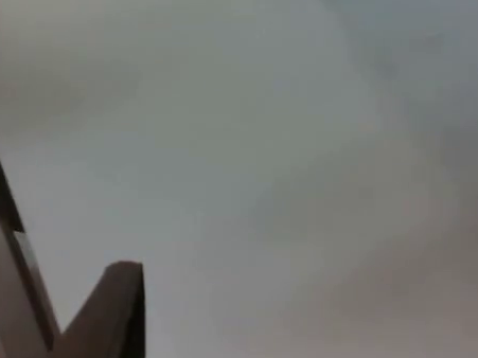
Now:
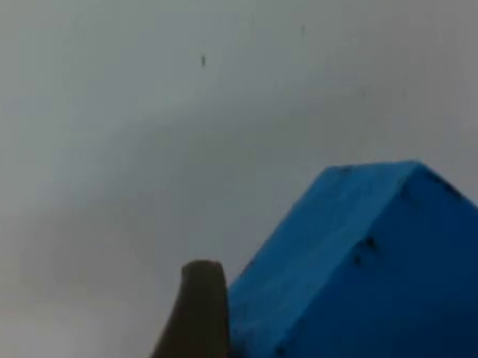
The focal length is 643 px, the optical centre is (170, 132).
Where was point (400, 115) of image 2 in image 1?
out of view
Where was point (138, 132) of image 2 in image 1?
out of view
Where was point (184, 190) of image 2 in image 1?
out of view
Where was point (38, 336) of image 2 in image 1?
out of view
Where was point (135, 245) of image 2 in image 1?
out of view
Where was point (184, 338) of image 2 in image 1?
on the gripper
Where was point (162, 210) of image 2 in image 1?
out of view
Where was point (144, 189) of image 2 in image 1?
out of view
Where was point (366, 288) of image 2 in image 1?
out of view
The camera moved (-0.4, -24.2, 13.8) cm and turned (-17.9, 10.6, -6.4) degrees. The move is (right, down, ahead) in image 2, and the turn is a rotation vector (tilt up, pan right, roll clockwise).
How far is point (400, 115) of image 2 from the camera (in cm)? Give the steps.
Match in image 1: out of view, so can't triangulate
Depth ≈ 16.7 cm
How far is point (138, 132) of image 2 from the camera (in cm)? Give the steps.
Match in image 1: out of view, so can't triangulate
Depth ≈ 16.0 cm
